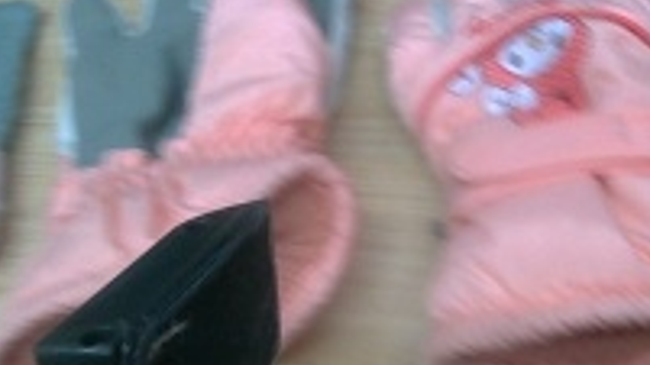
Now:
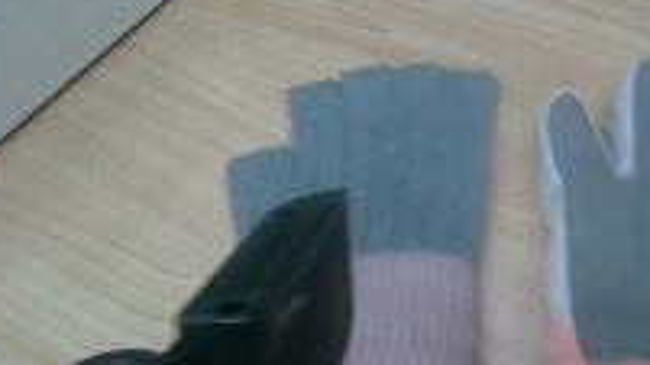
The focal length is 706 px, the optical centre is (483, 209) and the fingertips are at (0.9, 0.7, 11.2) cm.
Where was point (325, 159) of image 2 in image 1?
out of view
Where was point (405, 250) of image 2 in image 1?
out of view
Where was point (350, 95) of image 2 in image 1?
out of view
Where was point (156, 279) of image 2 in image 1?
out of view
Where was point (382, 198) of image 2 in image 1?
out of view
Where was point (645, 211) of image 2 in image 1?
[147, 53]
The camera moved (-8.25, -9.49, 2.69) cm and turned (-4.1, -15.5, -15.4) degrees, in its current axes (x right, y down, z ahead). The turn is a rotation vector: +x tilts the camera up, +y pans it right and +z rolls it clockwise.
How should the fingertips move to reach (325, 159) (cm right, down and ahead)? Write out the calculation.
Same point in image 1: out of view, so can't triangulate
Estimated depth ≈ 28.5 cm
Right of the camera = (x − centre x) × depth ÷ focal length = (325 − 483) × 28.5 ÷ 706 = -6.4 cm
Down from the camera = (y − centre y) × depth ÷ focal length = (159 − 209) × 28.5 ÷ 706 = -2.0 cm
Offset = (right, down, depth) − fingertips = (-6.4, -2.0, 28.5) − (0.9, 0.7, 11.2) = (-7.3, -2.7, 17.3) cm
Between the fingers? no
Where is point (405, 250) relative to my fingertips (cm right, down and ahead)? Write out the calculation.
Same point in image 1: out of view, so can't triangulate
Estimated depth ≈ 25.2 cm
Right of the camera = (x − centre x) × depth ÷ focal length = (405 − 483) × 25.2 ÷ 706 = -2.8 cm
Down from the camera = (y − centre y) × depth ÷ focal length = (250 − 209) × 25.2 ÷ 706 = 1.5 cm
Offset = (right, down, depth) − fingertips = (-2.8, 1.5, 25.2) − (0.9, 0.7, 11.2) = (-3.7, 0.8, 14.0) cm
Between the fingers? no
